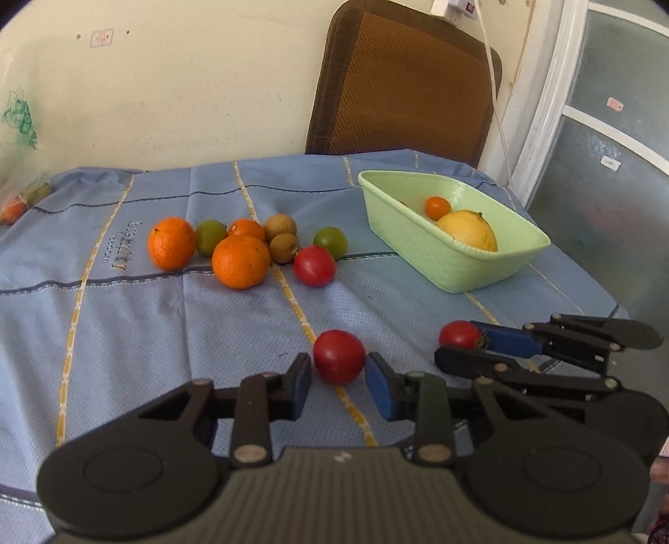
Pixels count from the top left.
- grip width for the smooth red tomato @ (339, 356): 3 cm.
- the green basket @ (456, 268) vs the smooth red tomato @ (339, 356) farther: The green basket.
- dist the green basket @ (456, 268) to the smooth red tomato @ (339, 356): 13 cm.
